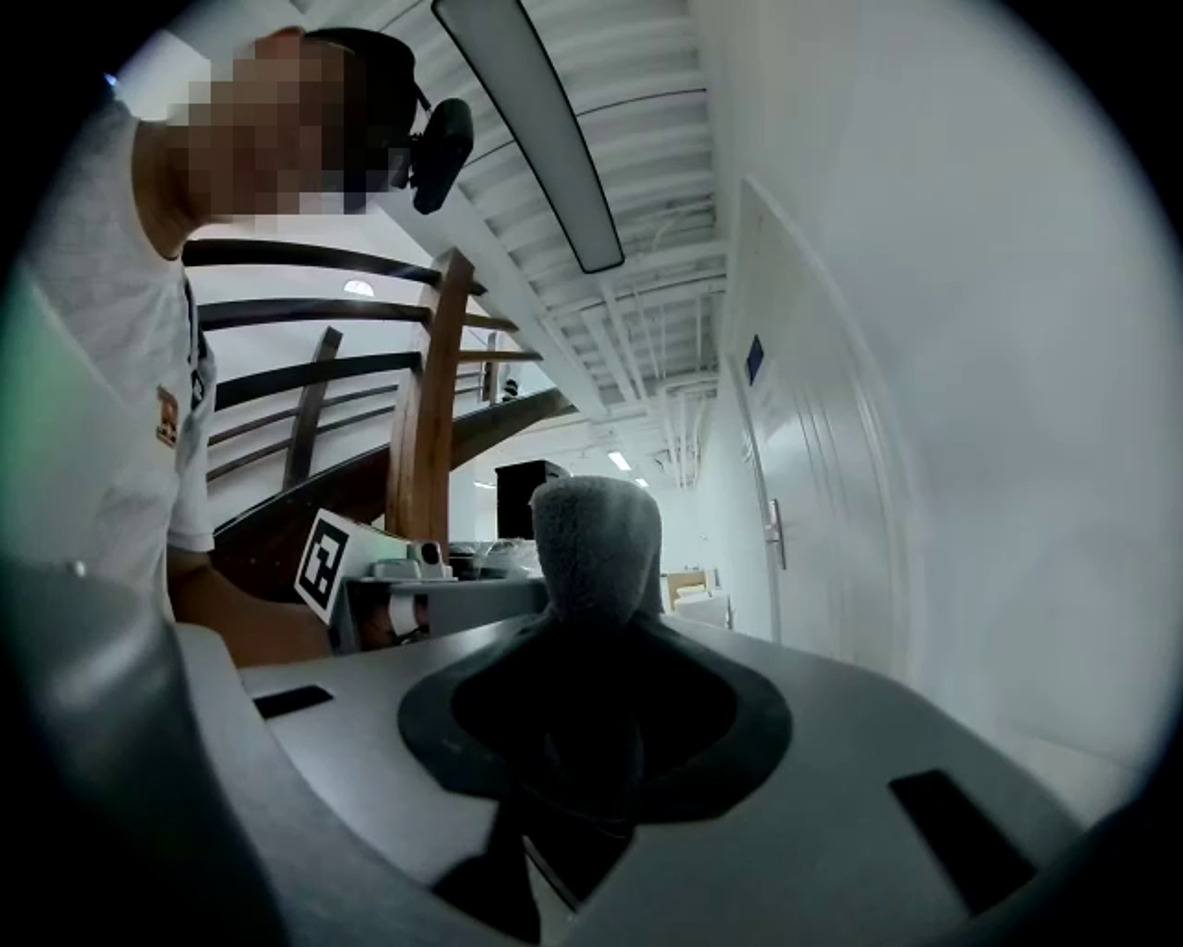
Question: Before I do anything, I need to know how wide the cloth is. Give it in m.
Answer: 0.044 m.

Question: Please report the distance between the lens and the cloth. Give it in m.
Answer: 0.089 m.

